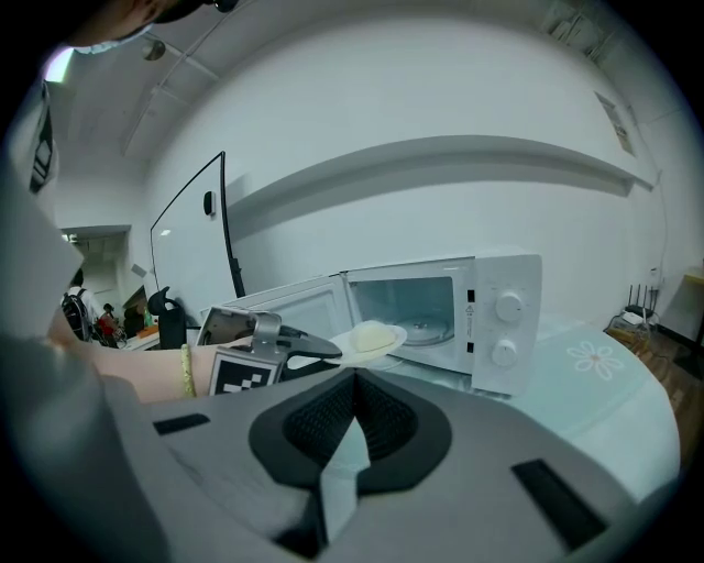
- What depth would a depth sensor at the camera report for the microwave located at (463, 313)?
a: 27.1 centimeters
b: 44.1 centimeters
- a
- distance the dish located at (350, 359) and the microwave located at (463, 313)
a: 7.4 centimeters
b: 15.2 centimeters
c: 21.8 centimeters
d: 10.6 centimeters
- c
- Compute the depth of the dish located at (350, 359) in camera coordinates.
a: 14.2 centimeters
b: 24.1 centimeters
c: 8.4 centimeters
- b
